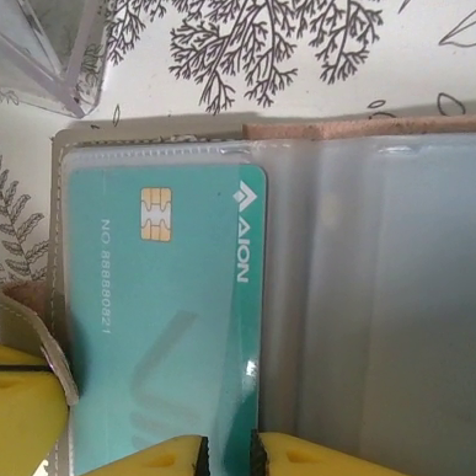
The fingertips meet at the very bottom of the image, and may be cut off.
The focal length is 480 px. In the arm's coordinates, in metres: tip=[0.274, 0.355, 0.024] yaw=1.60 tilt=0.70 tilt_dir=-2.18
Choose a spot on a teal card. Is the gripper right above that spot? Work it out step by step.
Teal card: at (164, 241)
Where the gripper would land: (237, 452)
Gap right in the picture ≈ -0.017 m
Gap up in the picture ≈ 0.043 m
Picture right, in the arm's axes = (cos(yaw), sin(yaw)) = (cos(1.60), sin(1.60)) = (-0.029, 1.000)
Picture up, in the arm's axes = (-sin(yaw), cos(yaw)) = (-1.000, -0.029)
Move = gap right × picture right + gap up × picture up = -0.017 × (-0.029, 1.000) + 0.043 × (-1.000, -0.029) = (-0.043, -0.018) m
Target = tip + move = (0.274, 0.355) + (-0.043, -0.018) = (0.231, 0.337) m
Distance to move = √((-0.043)² + (-0.018)²) = 0.047 m
Lined up (within 0.02 m)? 0.047 ≥ 0.02, so no
